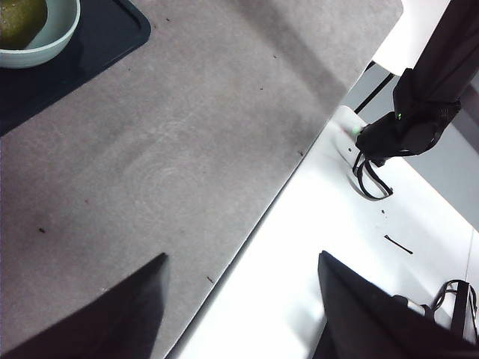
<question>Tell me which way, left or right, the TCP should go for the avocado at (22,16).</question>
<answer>left</answer>
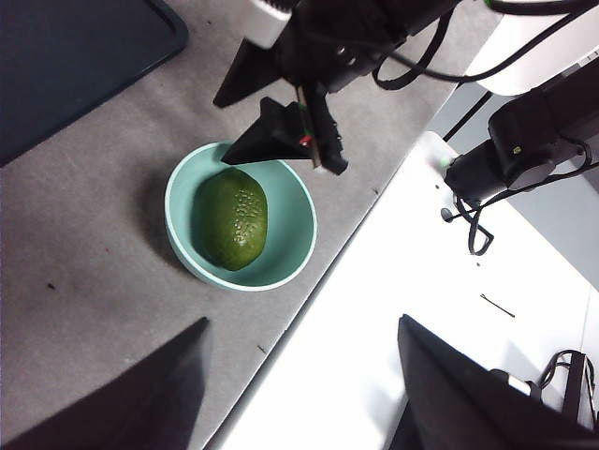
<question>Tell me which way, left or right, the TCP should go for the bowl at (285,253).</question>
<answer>left</answer>
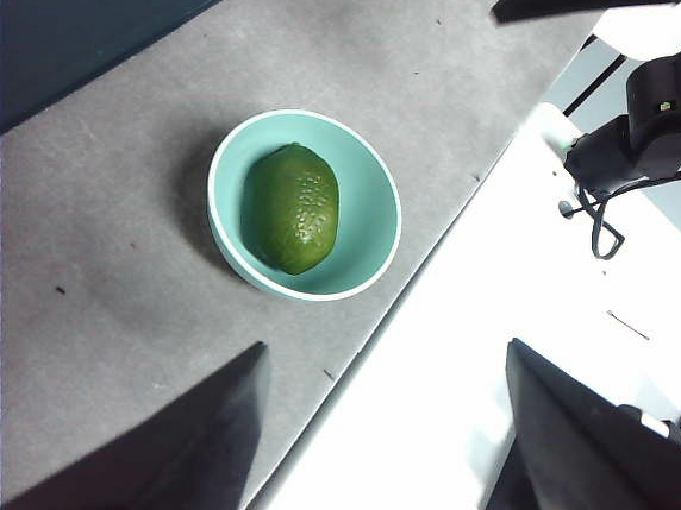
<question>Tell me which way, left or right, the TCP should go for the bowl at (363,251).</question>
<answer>left</answer>
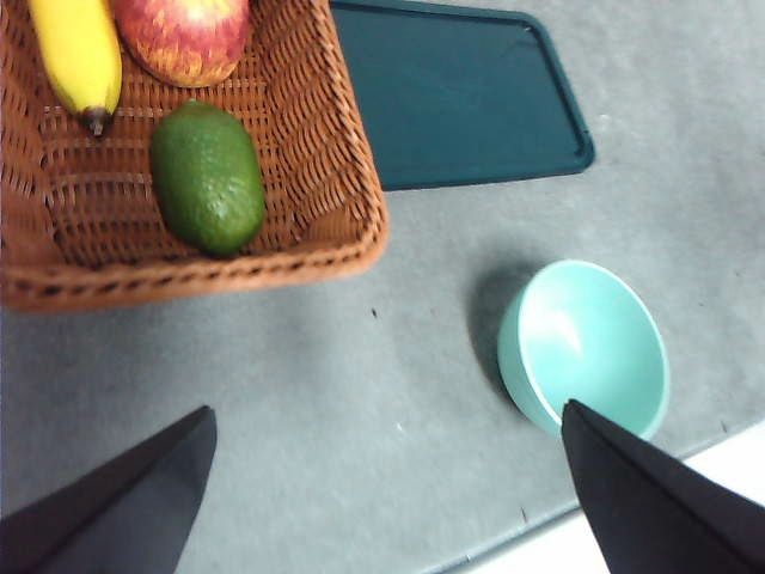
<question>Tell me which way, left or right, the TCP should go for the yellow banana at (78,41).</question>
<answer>left</answer>
